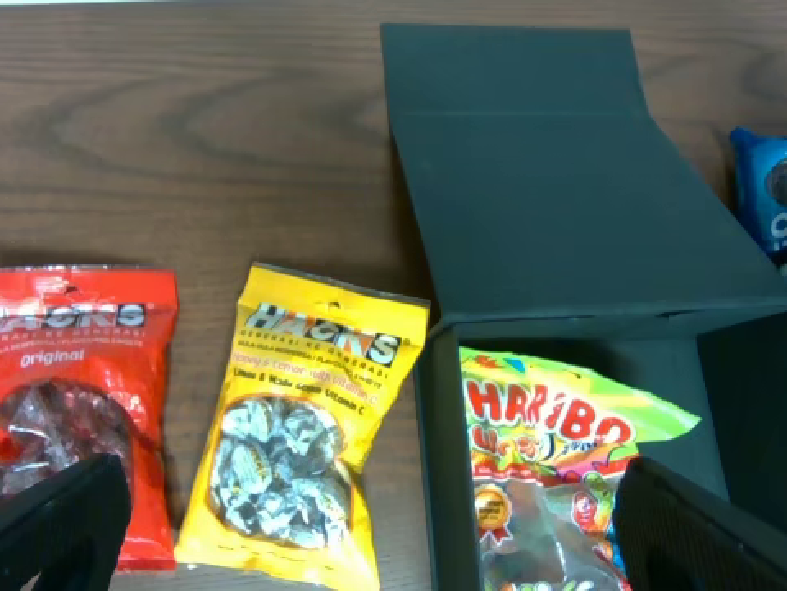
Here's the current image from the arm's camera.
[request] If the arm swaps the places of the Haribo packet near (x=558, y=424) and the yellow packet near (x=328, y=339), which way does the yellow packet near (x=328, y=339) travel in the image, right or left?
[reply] Right
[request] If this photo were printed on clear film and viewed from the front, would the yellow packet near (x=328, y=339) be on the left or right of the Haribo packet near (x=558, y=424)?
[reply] Left
